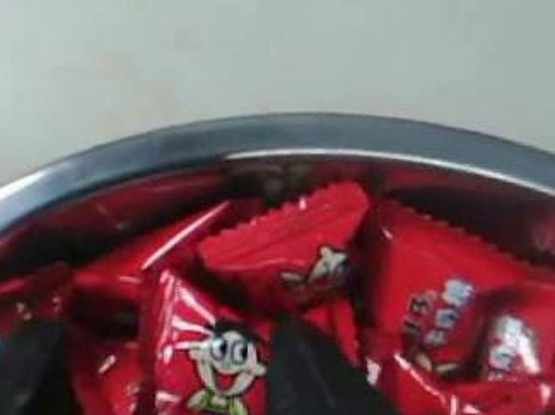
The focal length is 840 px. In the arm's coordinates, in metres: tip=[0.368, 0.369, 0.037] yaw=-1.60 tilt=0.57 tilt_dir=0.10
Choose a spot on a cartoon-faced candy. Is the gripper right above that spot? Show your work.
Cartoon-faced candy: pixel (221, 361)
Spot straight below the gripper: (175, 370)
Offset right in the image ≈ 0.008 m
Offset up in the image ≈ 0.001 m
Image right, in the arm's axes = (cos(yaw), sin(yaw)) = (cos(-1.60), sin(-1.60)) = (-0.029, -1.000)
Image up, in the arm's axes = (-sin(yaw), cos(yaw)) = (1.000, -0.029)
Move = offset right · image right + offset up · image up = 0.008 · (-0.029, -1.000) + 0.001 · (1.000, -0.029) = (0.001, -0.008) m
Goal = tip + move = (0.368, 0.369) + (0.001, -0.008) = (0.369, 0.361) m
Length of the move = √(0.001² + (-0.008)²) = 0.008 m
Lined up (within 0.02 m)? 0.008 < 0.02, so yes
